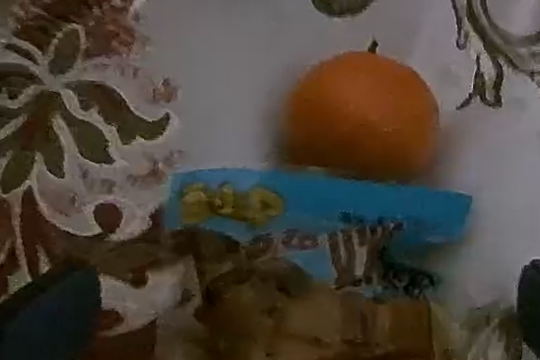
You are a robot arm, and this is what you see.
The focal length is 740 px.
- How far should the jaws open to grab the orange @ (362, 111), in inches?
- 1.6 inches
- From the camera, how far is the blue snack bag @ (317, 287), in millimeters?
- 153 millimeters
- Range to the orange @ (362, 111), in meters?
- 0.173 meters
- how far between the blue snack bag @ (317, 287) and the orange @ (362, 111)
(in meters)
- 0.043 meters
